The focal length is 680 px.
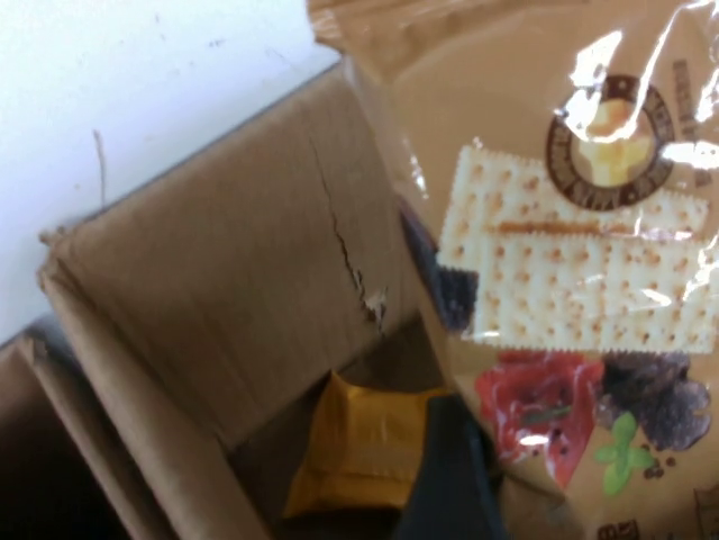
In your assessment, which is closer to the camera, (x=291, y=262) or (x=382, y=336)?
(x=291, y=262)

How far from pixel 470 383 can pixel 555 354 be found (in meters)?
0.01

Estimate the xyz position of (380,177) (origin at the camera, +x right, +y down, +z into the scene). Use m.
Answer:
(0.009, -0.037, 0.247)

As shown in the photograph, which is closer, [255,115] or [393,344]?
[255,115]

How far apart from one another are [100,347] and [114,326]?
0.03 m

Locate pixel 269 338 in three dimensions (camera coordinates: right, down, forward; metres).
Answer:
(-0.034, 0.023, 0.266)

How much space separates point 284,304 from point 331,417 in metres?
0.07

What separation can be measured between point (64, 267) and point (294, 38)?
0.09m

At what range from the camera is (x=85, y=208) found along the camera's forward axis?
199mm

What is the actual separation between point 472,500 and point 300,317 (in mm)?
196

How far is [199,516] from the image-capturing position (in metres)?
0.14

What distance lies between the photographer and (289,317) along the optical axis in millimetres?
267

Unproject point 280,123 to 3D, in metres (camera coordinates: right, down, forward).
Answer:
(-0.023, -0.047, 0.205)

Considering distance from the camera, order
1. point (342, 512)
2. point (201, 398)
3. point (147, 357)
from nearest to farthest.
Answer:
point (147, 357), point (201, 398), point (342, 512)

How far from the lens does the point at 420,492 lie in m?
0.08

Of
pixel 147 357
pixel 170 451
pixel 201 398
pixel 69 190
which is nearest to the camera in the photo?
pixel 170 451

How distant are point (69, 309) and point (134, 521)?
2.23 inches

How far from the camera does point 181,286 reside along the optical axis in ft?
0.71

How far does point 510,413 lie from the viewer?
92 millimetres

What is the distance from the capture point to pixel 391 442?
28.7 centimetres

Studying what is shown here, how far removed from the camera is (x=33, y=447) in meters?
0.24

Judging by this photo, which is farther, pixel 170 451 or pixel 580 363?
pixel 170 451

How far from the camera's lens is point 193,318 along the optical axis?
22.8cm
